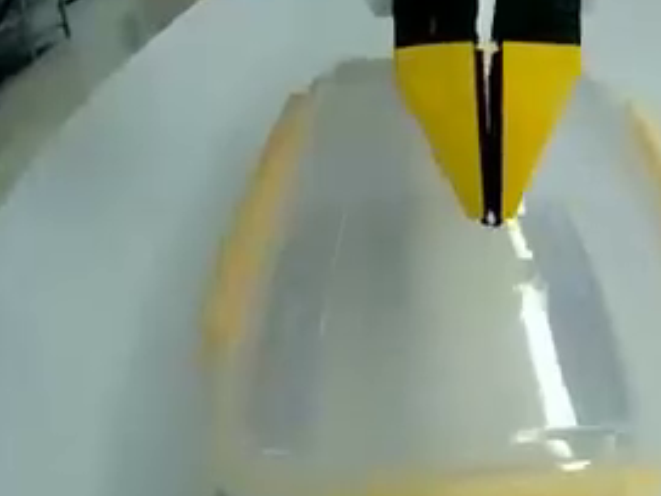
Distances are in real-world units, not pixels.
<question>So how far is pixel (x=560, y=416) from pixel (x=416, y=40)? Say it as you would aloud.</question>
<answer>fifteen centimetres</answer>
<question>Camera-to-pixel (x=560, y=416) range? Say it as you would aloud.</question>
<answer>seventeen centimetres</answer>
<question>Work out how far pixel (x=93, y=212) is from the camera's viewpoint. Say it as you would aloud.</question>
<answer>thirty-three centimetres</answer>
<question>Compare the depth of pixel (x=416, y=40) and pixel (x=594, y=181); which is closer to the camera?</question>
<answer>pixel (x=416, y=40)</answer>
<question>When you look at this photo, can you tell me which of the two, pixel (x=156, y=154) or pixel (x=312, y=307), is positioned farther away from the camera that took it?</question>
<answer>pixel (x=156, y=154)</answer>
